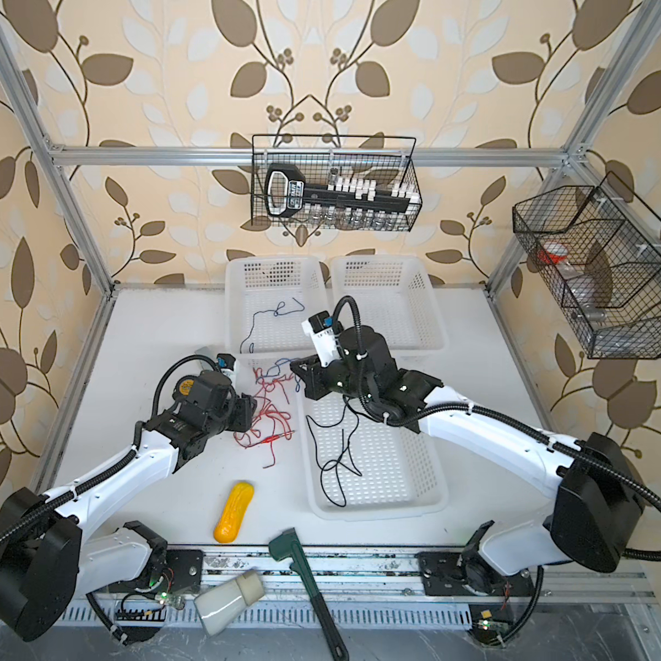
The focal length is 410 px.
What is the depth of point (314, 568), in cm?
76.4
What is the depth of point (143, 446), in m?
0.56
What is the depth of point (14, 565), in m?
0.43
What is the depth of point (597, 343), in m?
0.66
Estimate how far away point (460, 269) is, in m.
1.18
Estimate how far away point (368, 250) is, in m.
1.16
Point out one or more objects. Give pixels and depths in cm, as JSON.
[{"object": "black cable", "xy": [346, 503], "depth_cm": 82.2}, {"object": "green handled wrench", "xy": [287, 545], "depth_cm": 77.5}, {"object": "red object in wire basket", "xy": [556, 252], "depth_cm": 81.6}, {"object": "black socket holder tool", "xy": [286, 191], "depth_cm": 85.1}, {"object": "aluminium frame", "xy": [198, 570], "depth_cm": 74.9}, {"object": "yellow plastic corn toy", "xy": [239, 501], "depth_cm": 80.3}]
